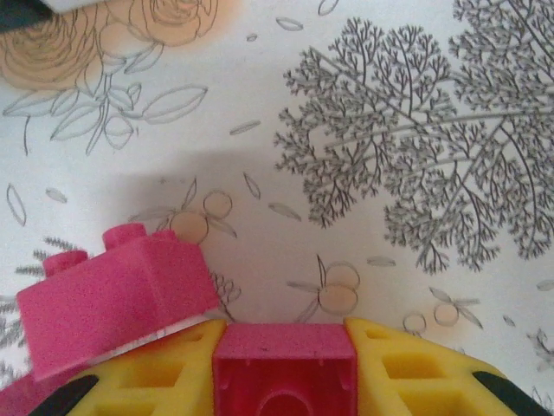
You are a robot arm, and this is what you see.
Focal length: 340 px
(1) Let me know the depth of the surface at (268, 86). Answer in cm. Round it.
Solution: 10
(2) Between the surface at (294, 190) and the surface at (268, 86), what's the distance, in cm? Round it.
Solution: 3
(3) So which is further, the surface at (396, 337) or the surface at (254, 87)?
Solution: surface at (254, 87)
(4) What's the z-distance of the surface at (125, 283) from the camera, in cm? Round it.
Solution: 7
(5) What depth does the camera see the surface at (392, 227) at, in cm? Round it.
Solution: 10
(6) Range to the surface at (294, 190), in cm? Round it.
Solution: 10
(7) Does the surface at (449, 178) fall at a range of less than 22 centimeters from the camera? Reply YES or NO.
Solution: YES
